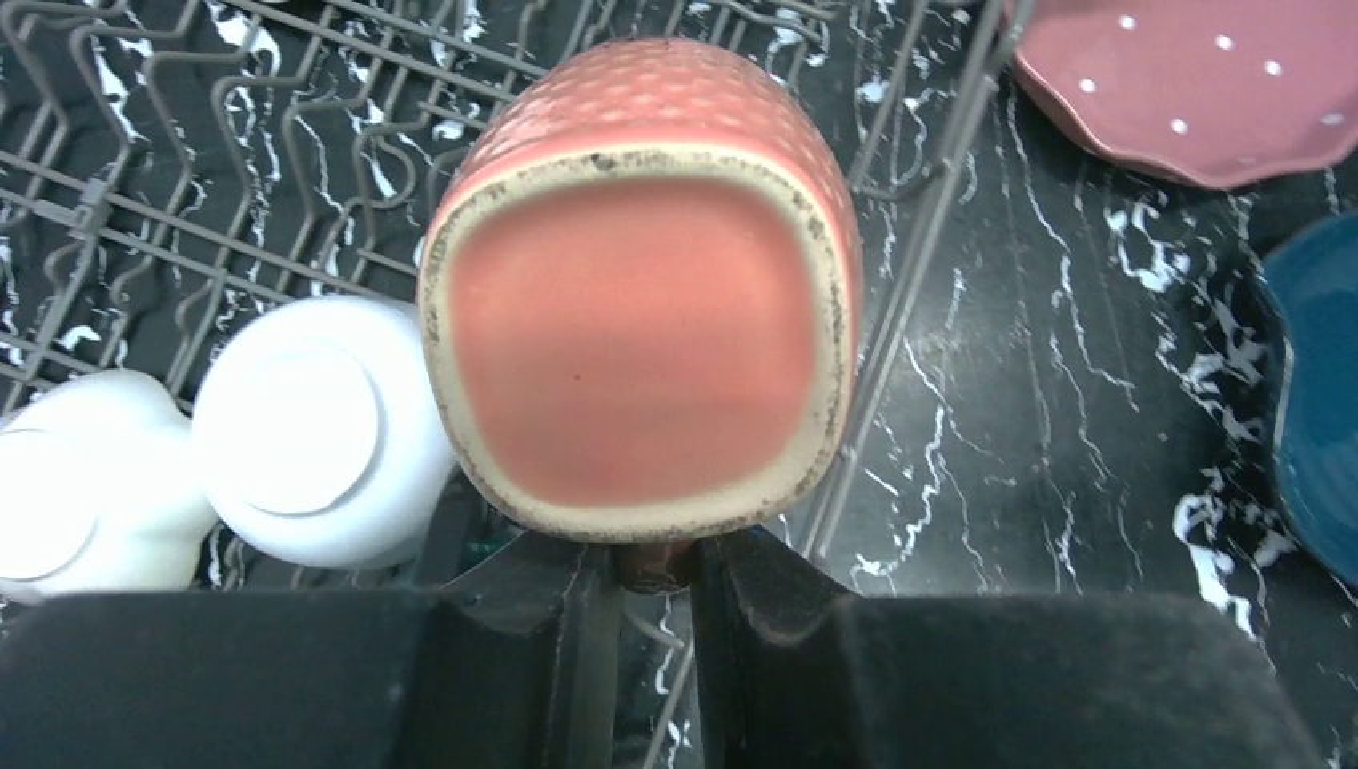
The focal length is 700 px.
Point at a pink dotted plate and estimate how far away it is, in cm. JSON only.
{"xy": [1200, 88], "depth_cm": 30.5}
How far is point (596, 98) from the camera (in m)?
0.08
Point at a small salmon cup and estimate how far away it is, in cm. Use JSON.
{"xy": [642, 263], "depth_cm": 7.2}
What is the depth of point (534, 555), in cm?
9.1
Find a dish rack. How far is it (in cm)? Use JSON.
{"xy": [237, 135], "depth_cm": 30.3}
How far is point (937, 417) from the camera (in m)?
0.30
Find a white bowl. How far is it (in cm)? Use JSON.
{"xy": [322, 449], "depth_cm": 23.0}
